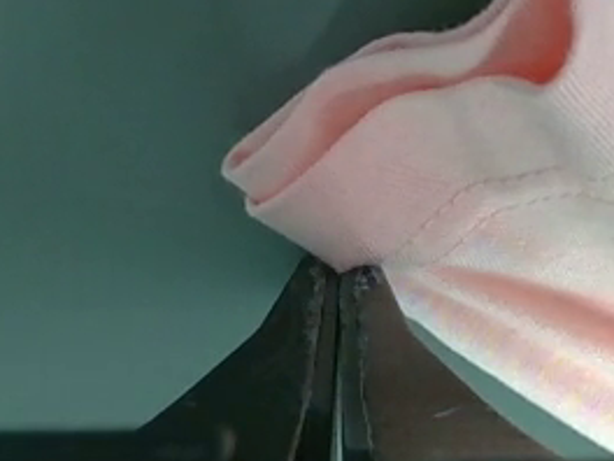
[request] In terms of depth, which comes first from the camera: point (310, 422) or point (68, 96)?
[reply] point (310, 422)
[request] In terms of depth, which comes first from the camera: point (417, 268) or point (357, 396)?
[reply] point (357, 396)
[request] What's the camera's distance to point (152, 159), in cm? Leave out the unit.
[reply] 13.7
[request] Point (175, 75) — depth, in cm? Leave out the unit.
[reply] 13.0
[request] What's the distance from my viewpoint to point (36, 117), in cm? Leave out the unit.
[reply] 13.2
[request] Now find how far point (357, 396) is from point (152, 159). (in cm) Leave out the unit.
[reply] 6.1
